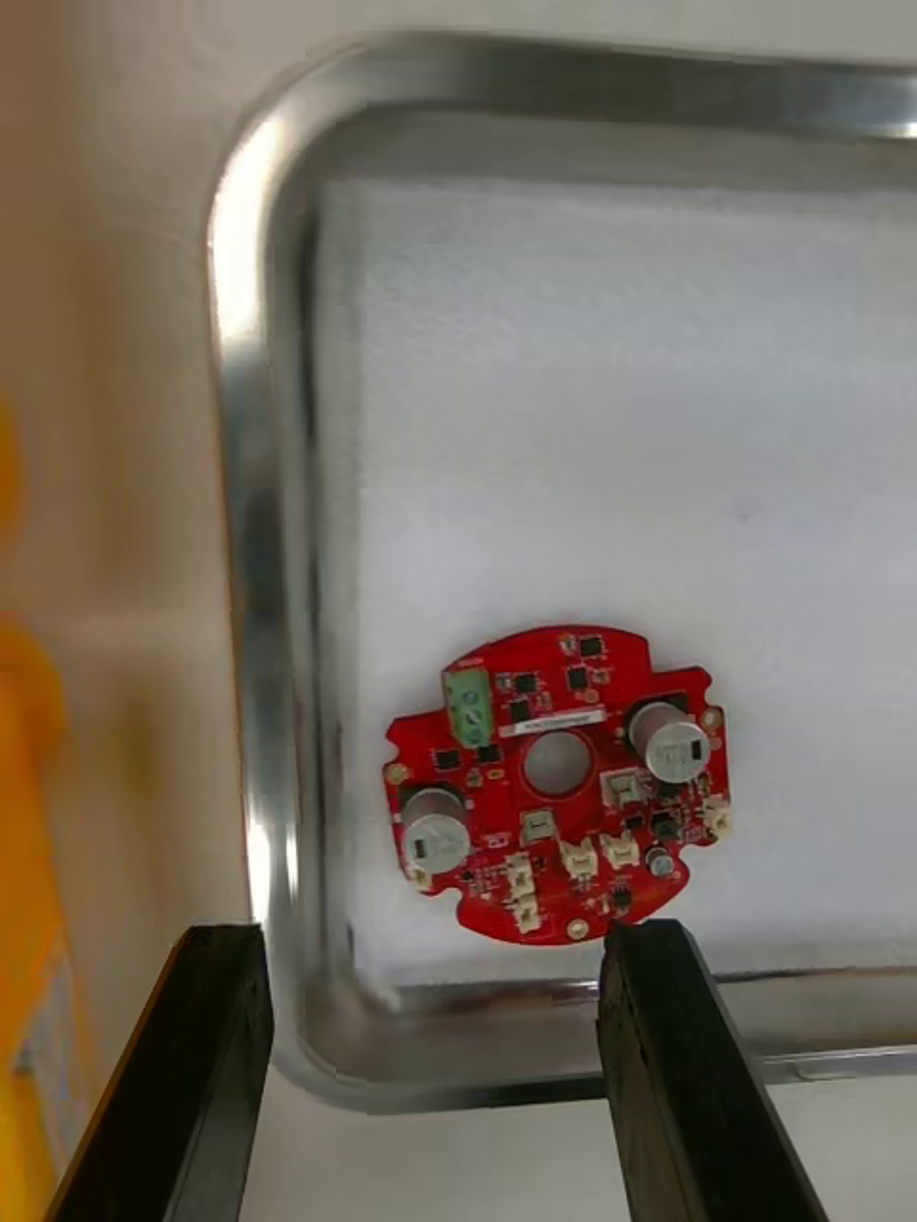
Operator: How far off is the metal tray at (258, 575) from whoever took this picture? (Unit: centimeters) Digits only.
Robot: 15.5
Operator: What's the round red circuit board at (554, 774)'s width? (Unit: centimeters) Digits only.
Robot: 9.1
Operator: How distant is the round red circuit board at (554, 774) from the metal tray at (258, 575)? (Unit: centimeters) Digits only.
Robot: 9.5
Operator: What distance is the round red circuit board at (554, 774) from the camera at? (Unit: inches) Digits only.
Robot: 7.8
